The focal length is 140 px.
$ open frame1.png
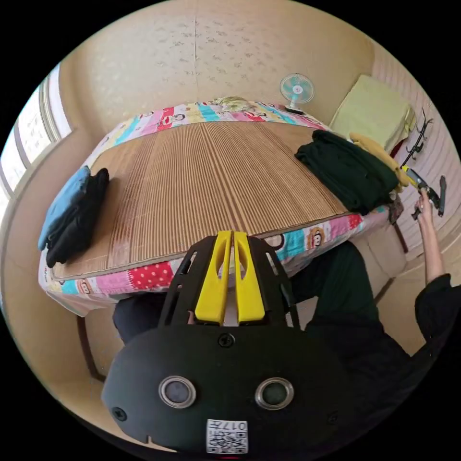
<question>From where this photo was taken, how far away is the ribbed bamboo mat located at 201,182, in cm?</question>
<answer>44.8 centimetres.</answer>
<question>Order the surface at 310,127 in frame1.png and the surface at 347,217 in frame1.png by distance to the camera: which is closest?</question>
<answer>The surface at 347,217 in frame1.png.</answer>
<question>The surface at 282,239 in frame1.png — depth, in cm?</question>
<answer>36.1 centimetres.</answer>
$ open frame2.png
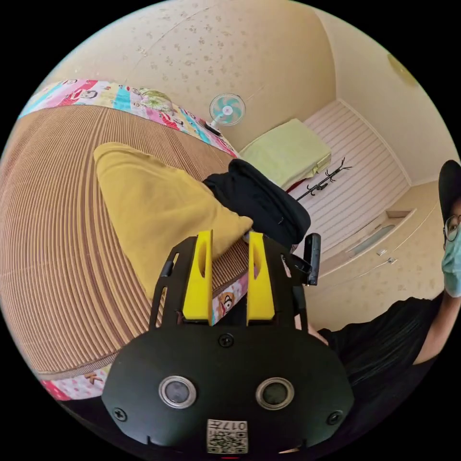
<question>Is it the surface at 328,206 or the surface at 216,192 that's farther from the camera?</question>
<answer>The surface at 328,206.</answer>
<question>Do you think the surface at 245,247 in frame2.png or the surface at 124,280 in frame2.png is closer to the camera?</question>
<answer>The surface at 124,280 in frame2.png.</answer>
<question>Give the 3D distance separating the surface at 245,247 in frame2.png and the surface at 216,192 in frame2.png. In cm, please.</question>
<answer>23.0 centimetres.</answer>
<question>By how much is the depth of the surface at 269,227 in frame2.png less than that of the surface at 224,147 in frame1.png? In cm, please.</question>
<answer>8.5 centimetres.</answer>
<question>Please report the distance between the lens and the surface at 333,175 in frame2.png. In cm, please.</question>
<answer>205.2 centimetres.</answer>
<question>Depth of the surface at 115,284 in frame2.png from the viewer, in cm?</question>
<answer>16.8 centimetres.</answer>
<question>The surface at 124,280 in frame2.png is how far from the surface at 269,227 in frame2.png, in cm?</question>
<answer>46.2 centimetres.</answer>
